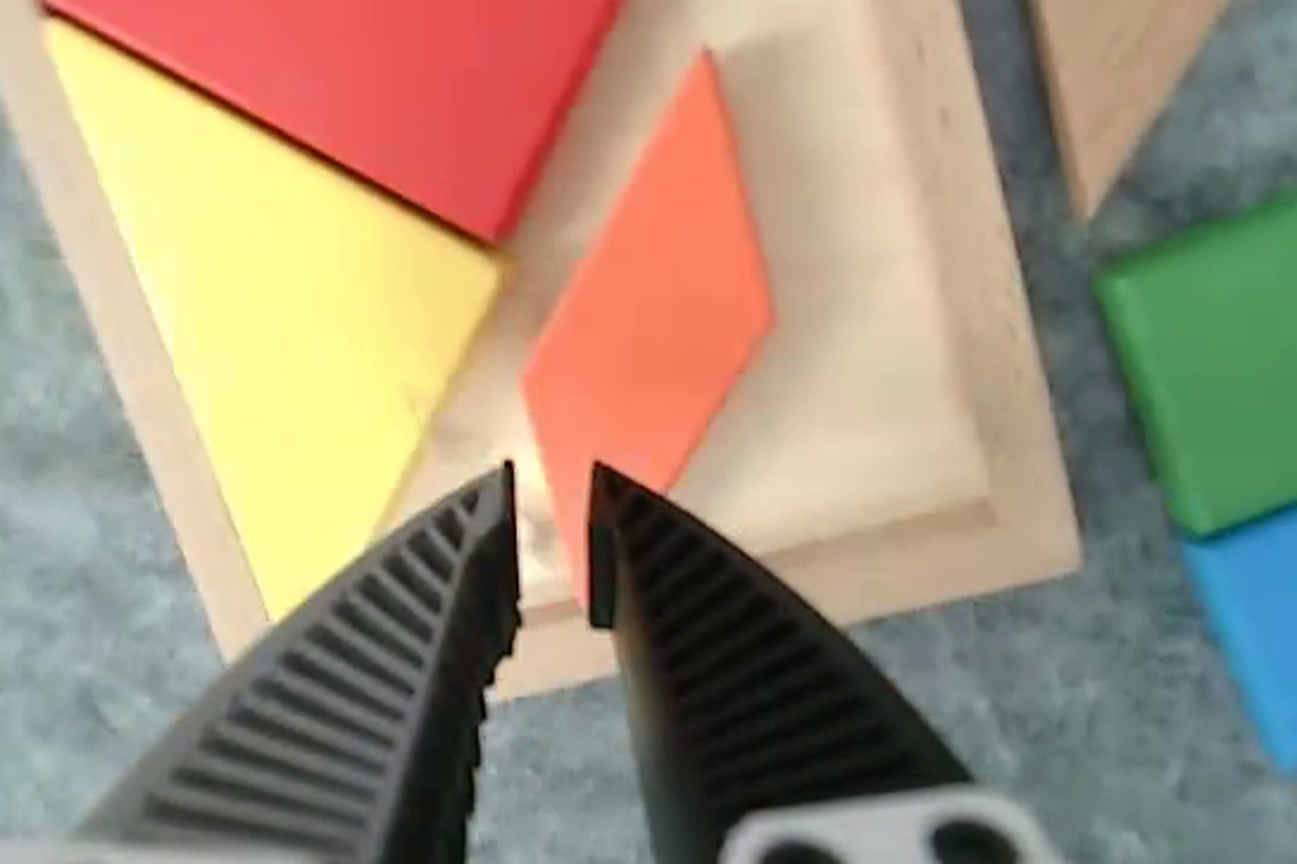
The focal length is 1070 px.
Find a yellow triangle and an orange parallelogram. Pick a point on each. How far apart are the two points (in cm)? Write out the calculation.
Yellow triangle: at (277, 317), depth ≈ 14.6 cm
Orange parallelogram: at (662, 267), depth ≈ 14.2 cm
Difference across the image ≈ 5.3 cm
Depth difference = 14.6 - 14.2 = 0.4 cm
Total distance = √(difference across the image² + depth difference²) = √(5.3² + 0.4²) = 5.3 cm
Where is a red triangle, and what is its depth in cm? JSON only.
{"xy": [393, 5], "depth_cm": 13.5}
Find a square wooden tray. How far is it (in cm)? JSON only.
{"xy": [931, 160], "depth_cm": 13.5}
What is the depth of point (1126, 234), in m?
0.141
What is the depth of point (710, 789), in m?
0.083
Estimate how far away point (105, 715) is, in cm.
17.2
